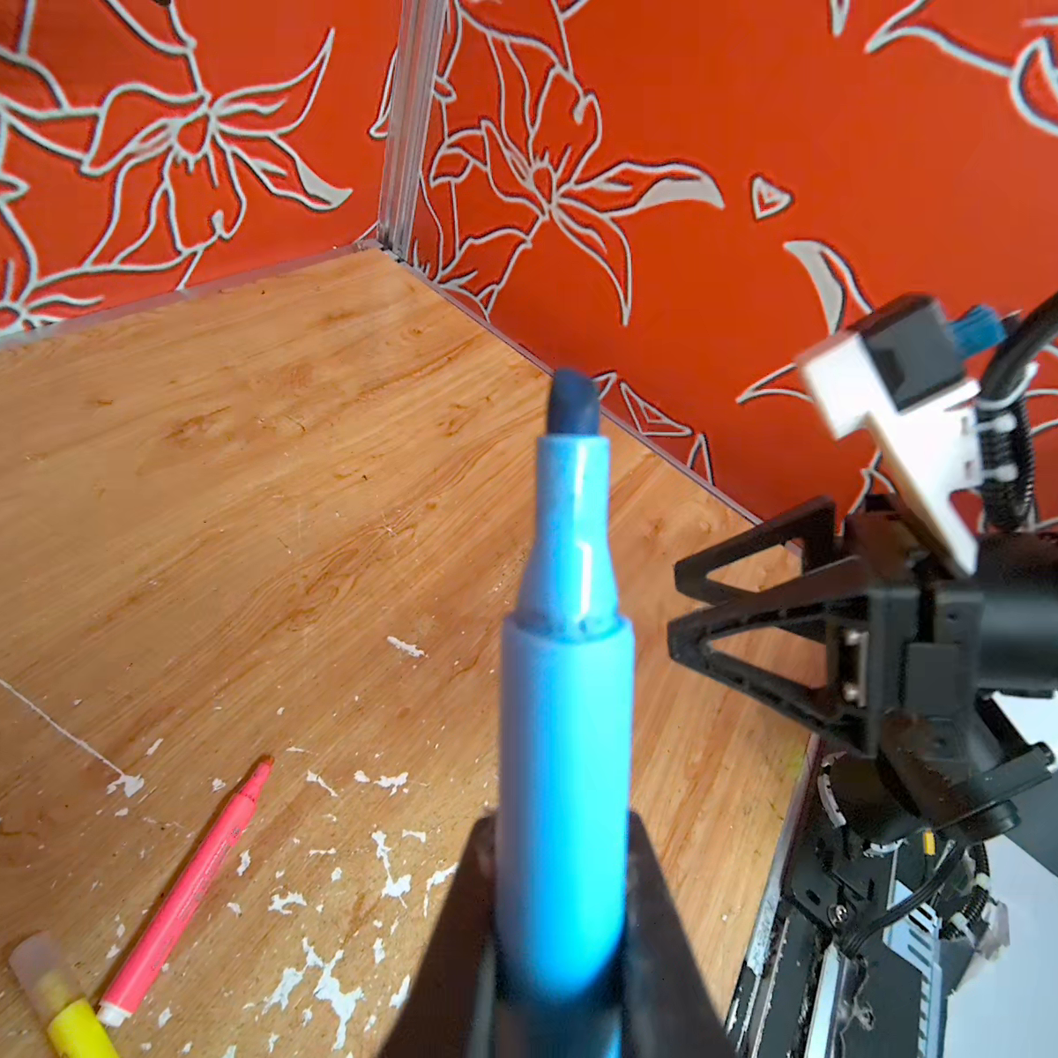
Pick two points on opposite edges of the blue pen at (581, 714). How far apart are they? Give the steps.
True span ≈ 1.5 cm
Edges: (500, 713), (632, 715)
Span in the image = sqrt((632 - 500)^2 + (715 - 713)^2) = 132 px
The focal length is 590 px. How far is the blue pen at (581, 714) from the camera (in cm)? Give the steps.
Distance = focal length * true span / span in the image = 590 * 1.5 / 132 = 6.7 cm
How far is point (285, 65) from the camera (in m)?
0.59
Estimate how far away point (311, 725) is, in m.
0.38
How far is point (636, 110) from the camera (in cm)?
61.6
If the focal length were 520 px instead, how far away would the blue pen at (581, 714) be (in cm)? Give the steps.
Distance = focal length * true span / span in the image = 520 * 1.5 / 132 = 5.9 cm
